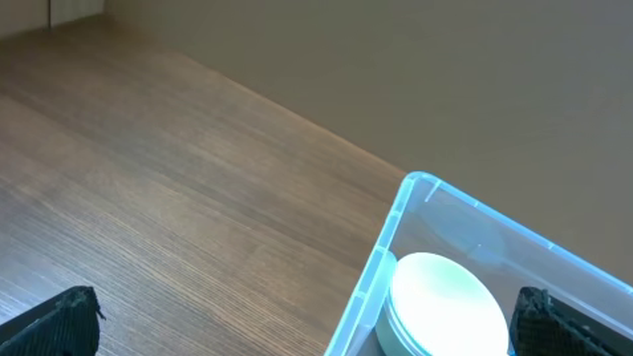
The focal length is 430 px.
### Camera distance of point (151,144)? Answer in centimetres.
53.2 centimetres.

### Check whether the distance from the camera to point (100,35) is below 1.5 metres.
Yep.

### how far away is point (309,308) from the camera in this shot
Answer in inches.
17.2 inches.

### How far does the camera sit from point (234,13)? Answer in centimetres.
64.7 centimetres.

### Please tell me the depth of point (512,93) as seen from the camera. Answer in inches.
22.2 inches.

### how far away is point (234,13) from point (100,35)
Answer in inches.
8.9 inches.

